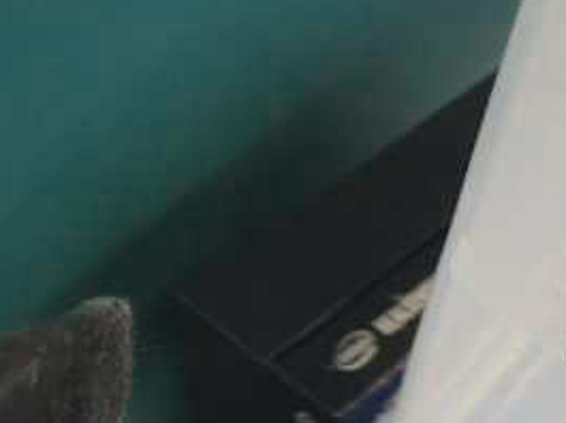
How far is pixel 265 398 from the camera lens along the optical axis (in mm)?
273

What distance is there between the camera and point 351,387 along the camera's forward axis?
25.8 centimetres

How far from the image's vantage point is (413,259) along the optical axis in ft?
0.903

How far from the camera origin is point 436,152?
0.295 meters

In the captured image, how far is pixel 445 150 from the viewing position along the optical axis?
295mm

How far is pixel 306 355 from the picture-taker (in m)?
0.262

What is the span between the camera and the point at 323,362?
261mm

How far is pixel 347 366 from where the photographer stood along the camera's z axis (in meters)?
0.261
